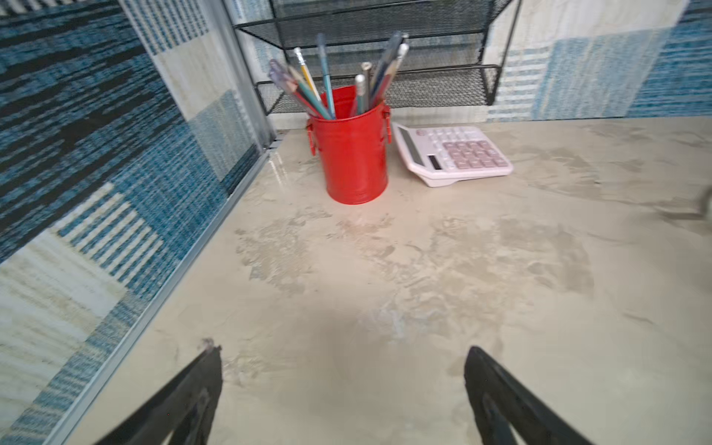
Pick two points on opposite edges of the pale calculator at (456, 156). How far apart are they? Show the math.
Real span ≈ 14.7 cm
Endpoints: (400, 154), (508, 159)
Span in the image = sqrt((508 - 400)^2 + (159 - 154)^2) = 108 px
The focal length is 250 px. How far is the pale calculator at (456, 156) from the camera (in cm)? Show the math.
Distance = focal length * real span / span in the image = 250 * 14.7 / 108 = 34.0 cm
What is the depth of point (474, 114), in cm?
40.9
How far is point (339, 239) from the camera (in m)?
0.300
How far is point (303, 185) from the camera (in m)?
0.386
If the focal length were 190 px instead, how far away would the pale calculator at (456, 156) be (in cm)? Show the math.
Distance = focal length * real span / span in the image = 190 * 14.7 / 108 = 25.9 cm
